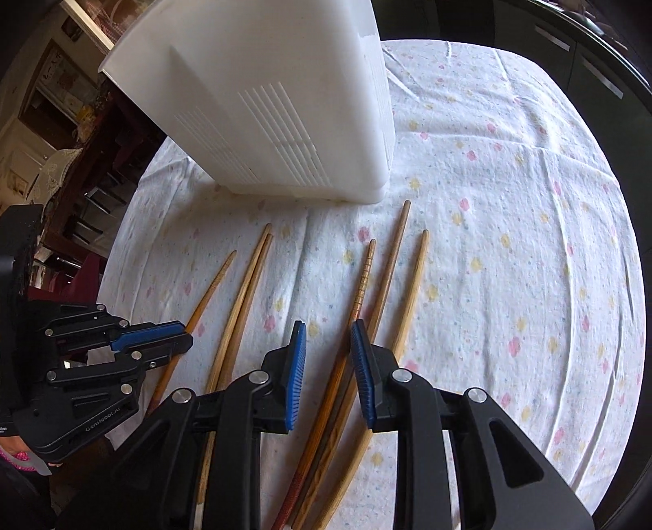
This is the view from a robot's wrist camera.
sensor-to-spot at pixel (x=496, y=323) distance	0.110 m
distance the spot at pixel (x=459, y=139) to the spot at pixel (x=411, y=280)	0.119 m
distance from camera to the spot at pixel (x=411, y=280)	0.133 m
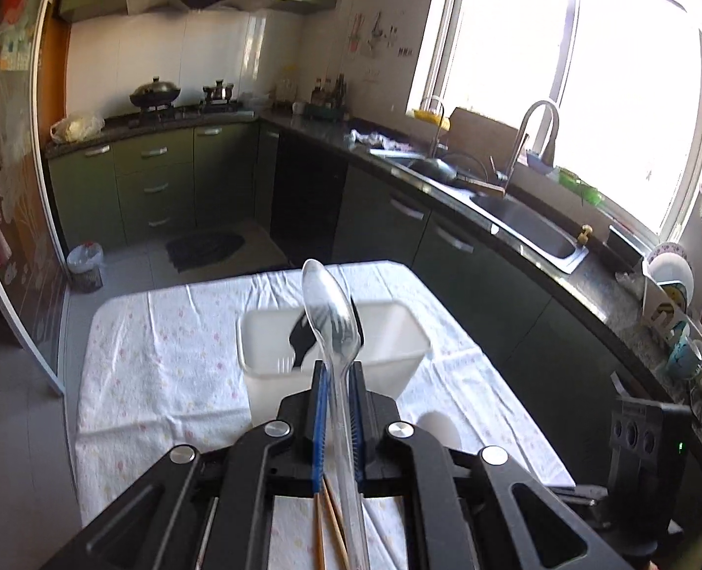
sensor-to-spot at pixel (x=413, y=226) distance	0.875 m
distance the spot at pixel (x=265, y=208) to the spot at pixel (x=413, y=226)	1.157 m
distance from camera to the spot at pixel (x=346, y=91)	1.662 m
